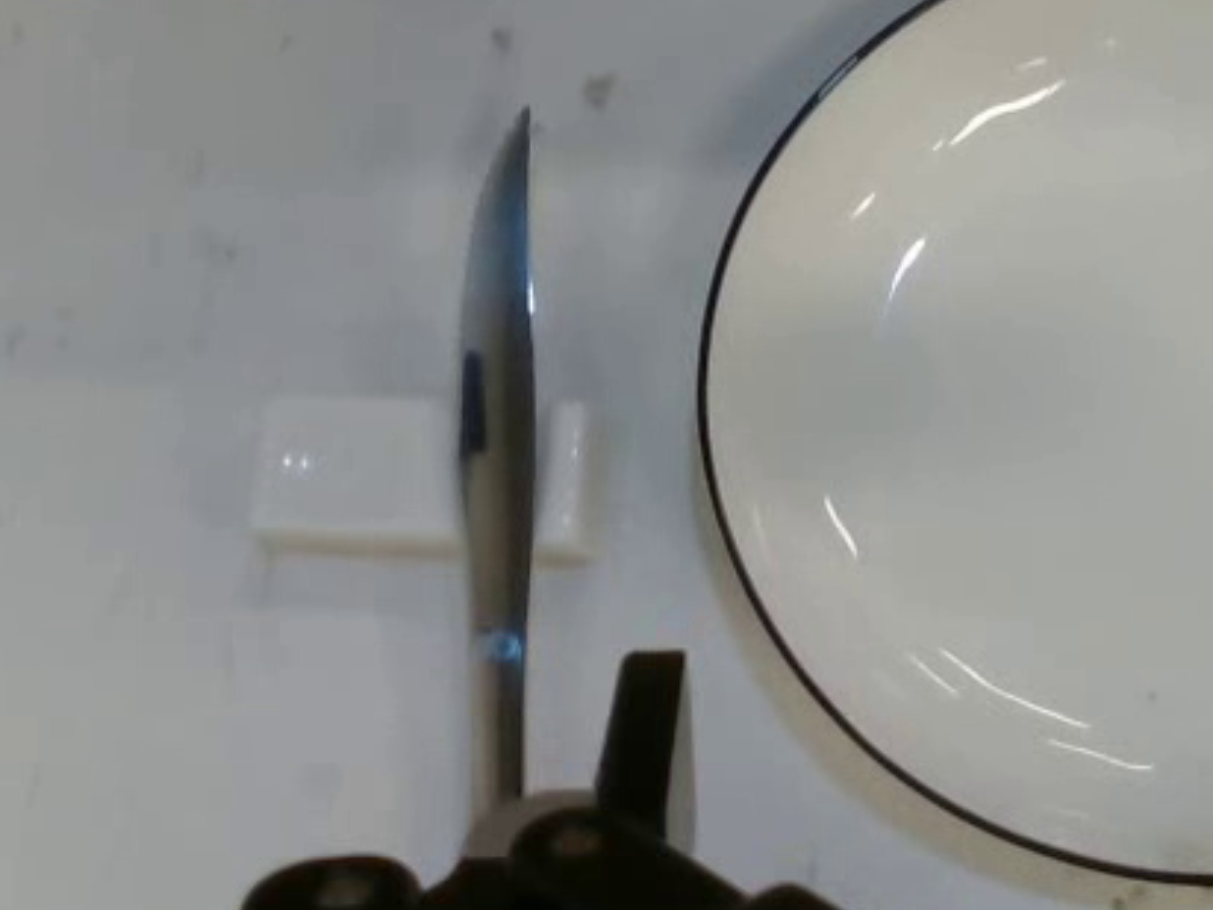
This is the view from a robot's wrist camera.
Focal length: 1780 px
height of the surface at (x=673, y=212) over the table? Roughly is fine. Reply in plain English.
It's 0 centimetres up.
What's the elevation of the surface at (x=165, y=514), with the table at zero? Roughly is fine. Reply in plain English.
Its height is 0 centimetres.
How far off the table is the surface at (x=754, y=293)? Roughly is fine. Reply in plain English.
Its height is 3 centimetres.
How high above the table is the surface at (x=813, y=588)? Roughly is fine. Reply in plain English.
It's 2 centimetres up.
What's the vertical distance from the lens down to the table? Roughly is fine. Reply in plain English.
It's 36 centimetres up.
